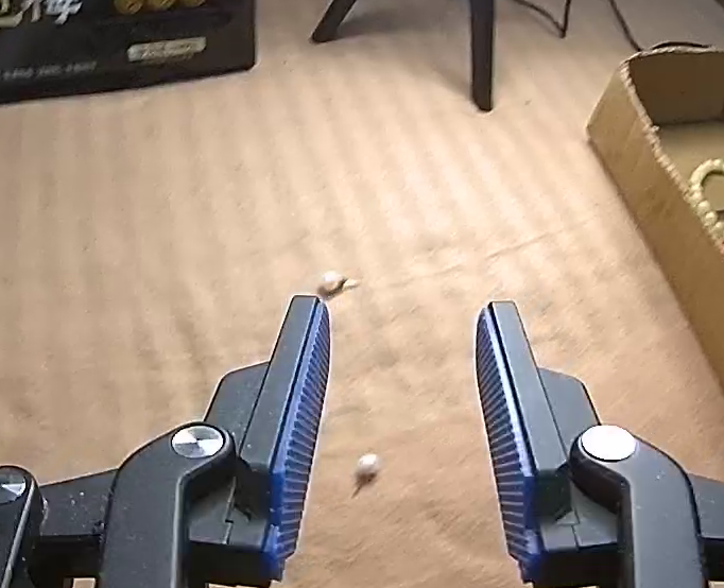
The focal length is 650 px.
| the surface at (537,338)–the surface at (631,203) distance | 10.8 cm. |
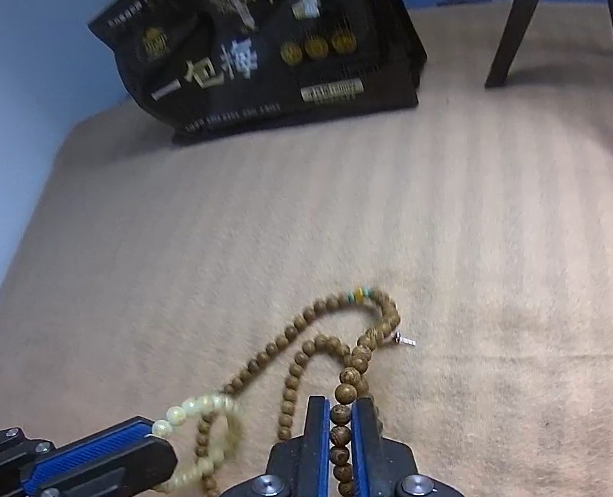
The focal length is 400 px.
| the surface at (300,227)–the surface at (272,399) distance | 10.1 cm. |
